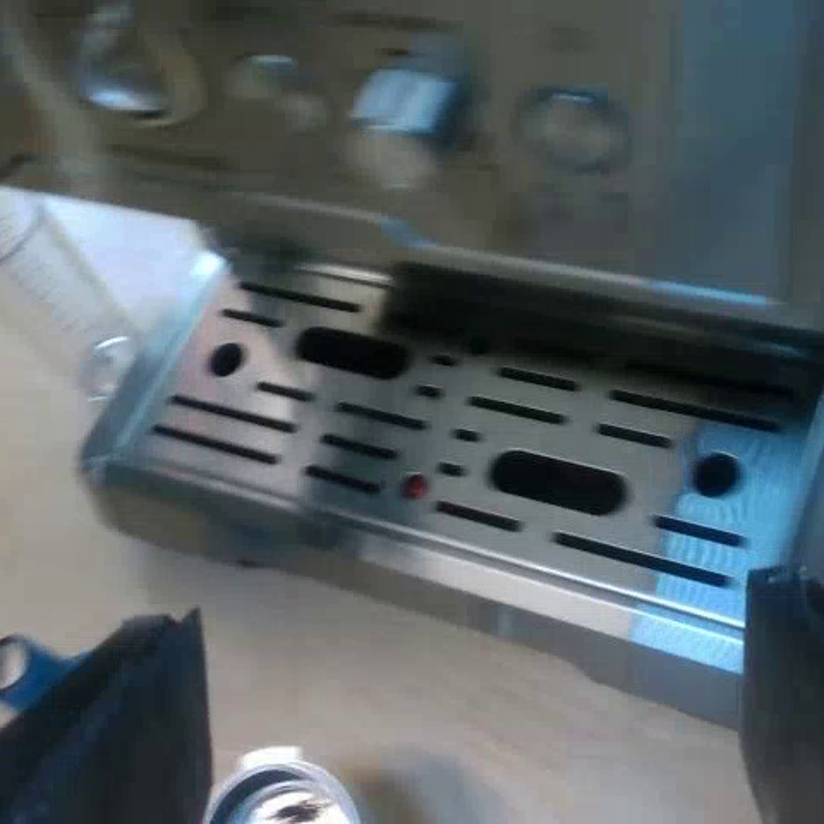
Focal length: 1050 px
Measured across, the drip tray comes to 11.5cm.
